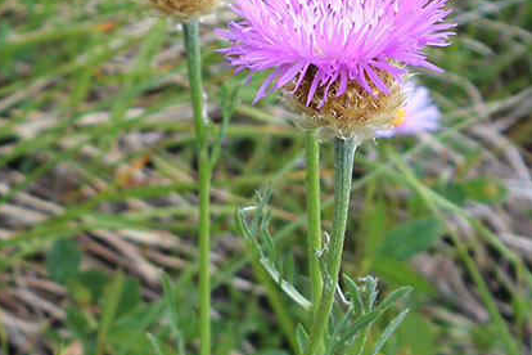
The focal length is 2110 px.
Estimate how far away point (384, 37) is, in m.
0.40
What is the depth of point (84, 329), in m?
0.68
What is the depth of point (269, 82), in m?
0.41
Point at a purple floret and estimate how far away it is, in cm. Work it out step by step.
Location: (334, 25)
Edge pixels: (222, 35), (447, 13)
Apparent span = √((447 - 222)² + (35 - 13)²) = 226 px
Real span ≈ 4.4 cm
Distance = focal length × real span / apparent span = 2110 × 4.4 / 226 = 41.1 cm
